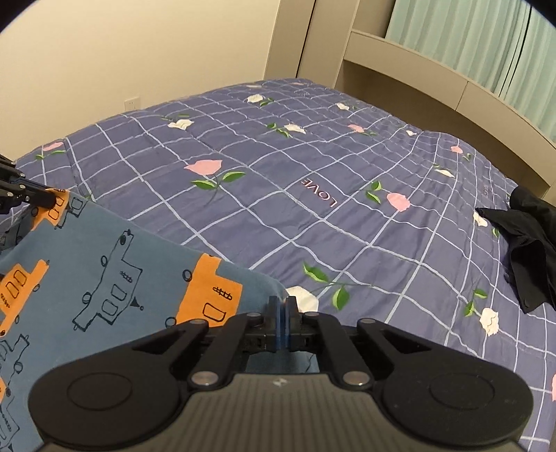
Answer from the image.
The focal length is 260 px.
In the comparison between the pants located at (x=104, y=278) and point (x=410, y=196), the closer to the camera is the pants located at (x=104, y=278).
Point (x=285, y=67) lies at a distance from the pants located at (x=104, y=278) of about 1717mm.
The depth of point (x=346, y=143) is 490mm.
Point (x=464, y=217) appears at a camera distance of 374mm.
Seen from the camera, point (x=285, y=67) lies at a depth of 1420mm.
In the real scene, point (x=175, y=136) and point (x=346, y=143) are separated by 331mm, point to point.
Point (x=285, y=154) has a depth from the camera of 397mm.
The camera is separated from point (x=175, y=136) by 385mm.
